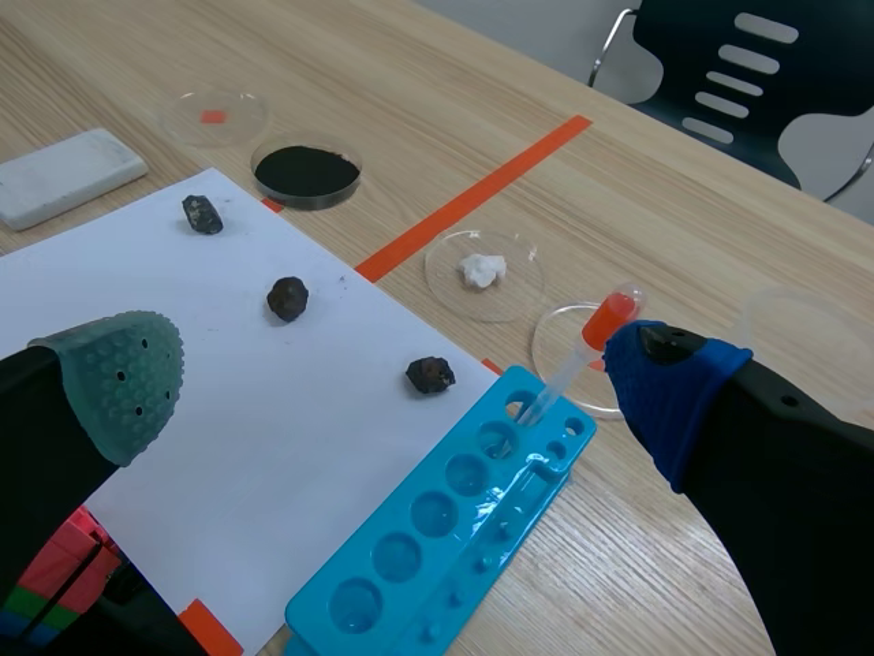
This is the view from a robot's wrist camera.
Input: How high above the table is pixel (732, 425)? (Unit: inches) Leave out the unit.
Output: 8.6
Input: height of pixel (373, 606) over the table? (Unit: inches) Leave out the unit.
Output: 2.4
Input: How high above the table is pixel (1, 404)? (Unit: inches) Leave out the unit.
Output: 8.5
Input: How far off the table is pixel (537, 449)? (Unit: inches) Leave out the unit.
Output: 2.8
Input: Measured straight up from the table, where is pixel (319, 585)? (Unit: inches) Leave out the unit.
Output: 2.5
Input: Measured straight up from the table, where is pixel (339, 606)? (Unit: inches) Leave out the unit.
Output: 2.4
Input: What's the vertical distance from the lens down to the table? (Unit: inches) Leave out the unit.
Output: 11.3
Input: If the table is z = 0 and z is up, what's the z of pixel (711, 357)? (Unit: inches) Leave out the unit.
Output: 8.6
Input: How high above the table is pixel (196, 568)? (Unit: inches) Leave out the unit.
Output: 0.0
